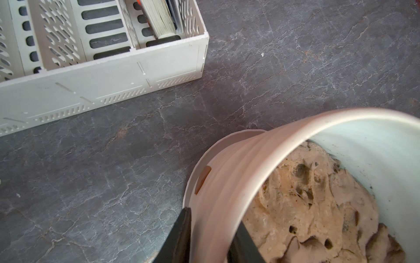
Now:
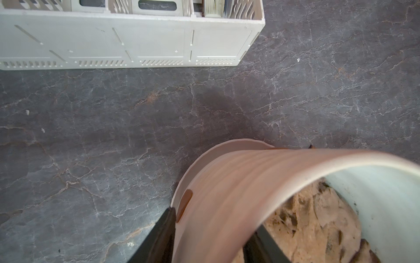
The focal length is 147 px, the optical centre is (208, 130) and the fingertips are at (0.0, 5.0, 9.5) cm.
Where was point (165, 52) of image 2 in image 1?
[122, 87]
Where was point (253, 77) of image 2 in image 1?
[220, 84]
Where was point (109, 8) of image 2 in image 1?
[45, 66]
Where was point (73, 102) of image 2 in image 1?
[44, 159]
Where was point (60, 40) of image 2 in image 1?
[9, 107]
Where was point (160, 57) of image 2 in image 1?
[120, 92]
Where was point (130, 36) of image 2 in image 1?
[77, 84]
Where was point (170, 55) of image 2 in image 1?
[128, 88]
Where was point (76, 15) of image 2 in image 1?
[11, 82]
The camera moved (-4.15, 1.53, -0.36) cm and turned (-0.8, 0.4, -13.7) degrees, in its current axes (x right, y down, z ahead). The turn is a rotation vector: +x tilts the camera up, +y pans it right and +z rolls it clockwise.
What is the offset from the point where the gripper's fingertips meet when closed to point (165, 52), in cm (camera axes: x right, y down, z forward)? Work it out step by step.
Match in image 1: (122, 87)
Lens distortion: small
Corrected for the turn = (122, 87) rotated by (0.8, -0.4, 13.7) degrees = (133, 65)
Disparity in x = 133 - 165 = -32 px
Pixels from centre = 133 - 208 = -75 px
Depth = (focal length * move right - pixels from centre * move ahead) / disparity = (147 * (-4.15) - (-75) * (-0.36)) / (-32) = (-610.05 - 27) / (-32) = -637.05 / (-32) = 19.9 cm
Right of the camera: about -5.8 cm
Down from the camera: about -9.8 cm
From the fingertips = (right, down, depth) - fingertips = (-5.8, -9.8, 19.9) - (0.0, 5.0, 9.5) = (-5.8, -14.8, 10.4) cm
Would the fingertips close on that exact spot? no
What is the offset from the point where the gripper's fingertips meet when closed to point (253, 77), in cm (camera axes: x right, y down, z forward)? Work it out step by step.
Match in image 1: (220, 84)
Lens distortion: small
Corrected for the turn = (220, 84) rotated by (0.8, -0.4, 13.7) degrees = (230, 86)
Disparity in x = 230 - 253 = -23 px
Pixels from centre = 230 - 208 = 22 px
Depth = (focal length * move right - pixels from centre * move ahead) / disparity = (147 * (-4.15) - 22 * (-0.36)) / (-23) = (-610.05 - (-7.92)) / (-23) = -602.13 / (-23) = 26.2 cm
Right of the camera: about 8.0 cm
Down from the camera: about -8.8 cm
From the fingertips = (right, down, depth) - fingertips = (8.0, -8.8, 26.2) - (0.0, 5.0, 9.5) = (8.0, -13.8, 16.7) cm
Would the fingertips close on that exact spot? no
